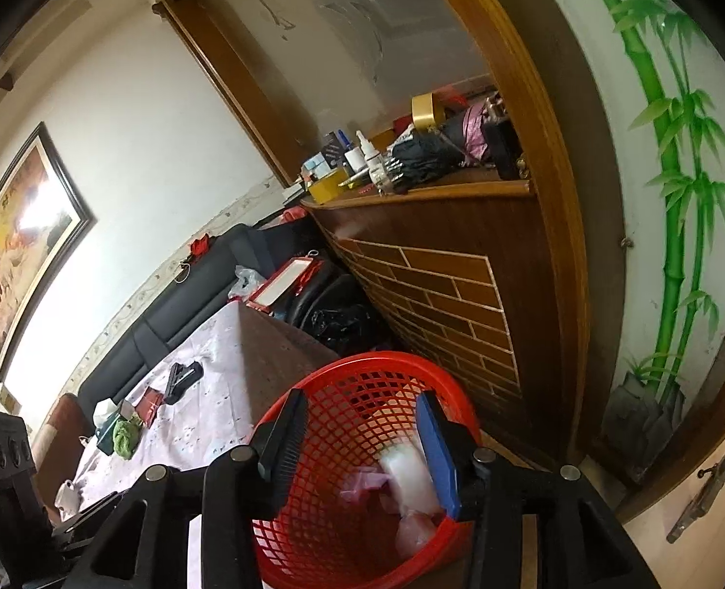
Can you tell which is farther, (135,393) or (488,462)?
(135,393)

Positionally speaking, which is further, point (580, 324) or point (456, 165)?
point (456, 165)

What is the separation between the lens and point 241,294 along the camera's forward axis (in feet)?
4.467

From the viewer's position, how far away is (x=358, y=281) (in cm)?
113.8

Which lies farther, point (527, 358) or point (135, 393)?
point (135, 393)

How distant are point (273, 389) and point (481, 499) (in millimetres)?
428

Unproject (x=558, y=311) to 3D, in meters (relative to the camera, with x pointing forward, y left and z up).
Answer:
(0.326, -0.254, -0.017)

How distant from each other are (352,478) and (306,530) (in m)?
0.078

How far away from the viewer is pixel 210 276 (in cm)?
147.0

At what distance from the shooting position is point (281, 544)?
0.169m

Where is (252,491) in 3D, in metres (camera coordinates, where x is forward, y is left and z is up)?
(0.066, 0.031, -0.055)

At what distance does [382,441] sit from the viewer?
27.4 centimetres

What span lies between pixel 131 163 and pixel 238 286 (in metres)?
1.118

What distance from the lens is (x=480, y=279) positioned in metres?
0.434

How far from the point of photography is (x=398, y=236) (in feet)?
1.756

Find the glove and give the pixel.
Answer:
(408, 475)

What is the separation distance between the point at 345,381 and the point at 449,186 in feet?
0.868

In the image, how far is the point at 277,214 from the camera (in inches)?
58.81
